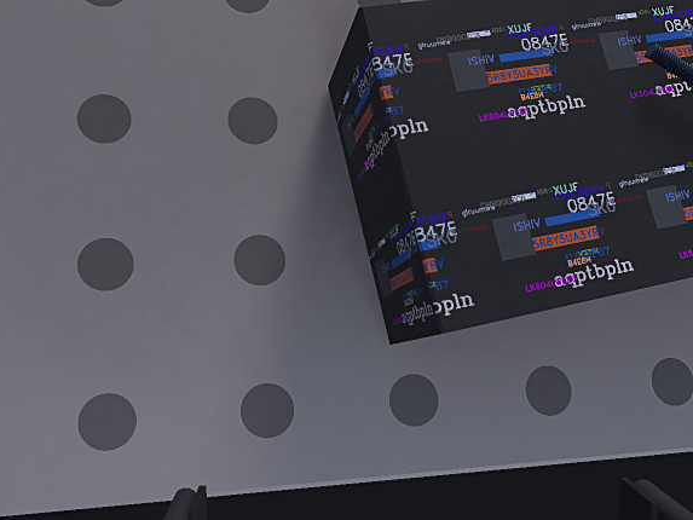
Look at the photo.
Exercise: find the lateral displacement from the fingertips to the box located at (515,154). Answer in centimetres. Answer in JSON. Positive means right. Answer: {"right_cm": 3.9}
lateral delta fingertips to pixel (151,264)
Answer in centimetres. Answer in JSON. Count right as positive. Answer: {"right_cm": -8.4}
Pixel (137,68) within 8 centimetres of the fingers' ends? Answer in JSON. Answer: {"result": false}
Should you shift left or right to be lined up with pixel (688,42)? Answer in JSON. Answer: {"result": "right"}
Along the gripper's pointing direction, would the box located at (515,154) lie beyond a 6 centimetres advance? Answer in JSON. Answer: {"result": false}
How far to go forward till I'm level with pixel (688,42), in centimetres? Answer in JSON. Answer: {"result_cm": 6.6}
